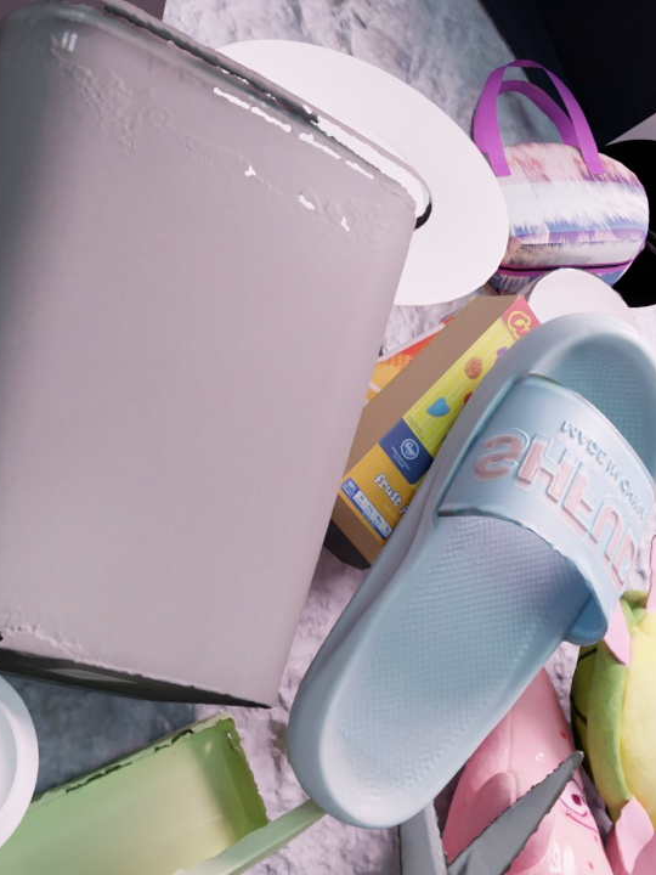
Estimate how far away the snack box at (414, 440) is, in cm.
52.3
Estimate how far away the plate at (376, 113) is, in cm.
64.8
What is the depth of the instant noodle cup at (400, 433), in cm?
60.1
